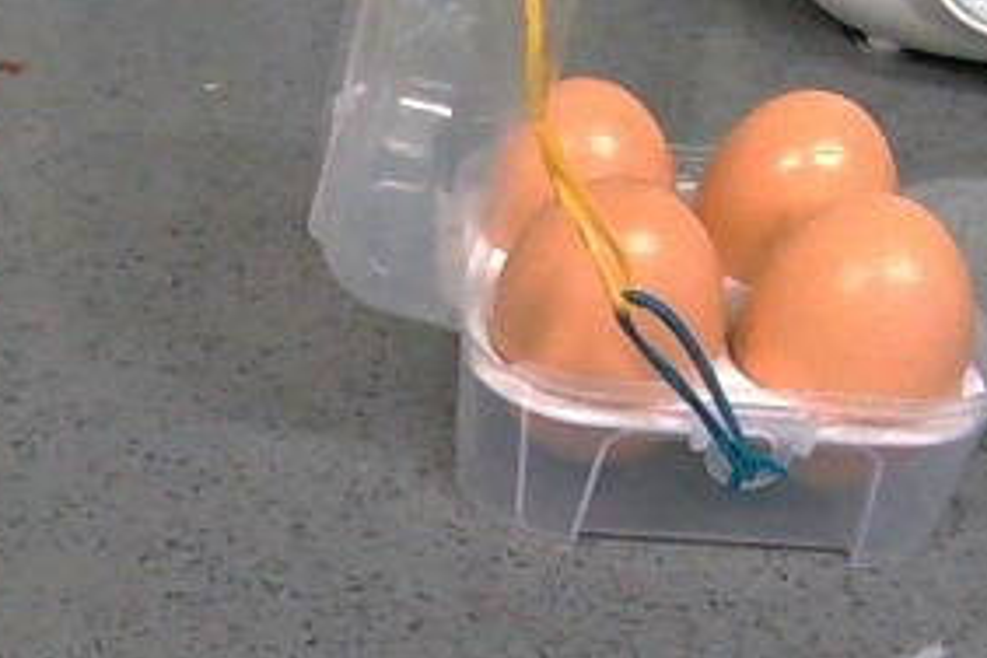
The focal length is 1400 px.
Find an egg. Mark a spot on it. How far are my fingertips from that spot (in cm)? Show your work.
Where the fingertips would meet: at (460, 649), depth ≈ 10.2 cm
Egg: at (866, 299), depth ≈ 24.4 cm
Forward = object depth − fingertip depth = 24.4 − 10.2 = 14.2 cm
Right of the fingertips ≈ 8.4 cm
Down from the fingertips ≈ -3.1 cm
Distance = √(forward² + right² + down²) = √(14.2² + 8.4² + (-3.1)²) = 16.8 cm
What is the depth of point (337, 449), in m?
0.28
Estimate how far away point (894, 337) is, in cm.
24.3
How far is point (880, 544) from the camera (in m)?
0.26
